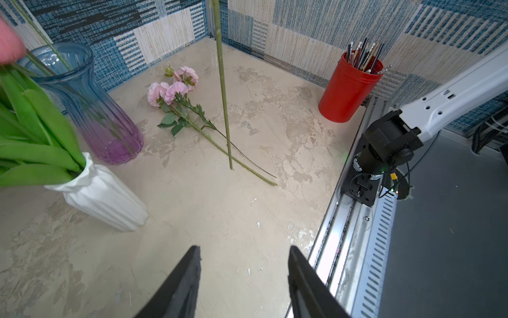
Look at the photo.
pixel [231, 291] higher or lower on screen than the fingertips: lower
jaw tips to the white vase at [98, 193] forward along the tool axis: 12.8 cm
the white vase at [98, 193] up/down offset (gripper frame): 6.4 cm down
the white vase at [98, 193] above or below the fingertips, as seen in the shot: above
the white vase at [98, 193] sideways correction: 19.8 cm to the left
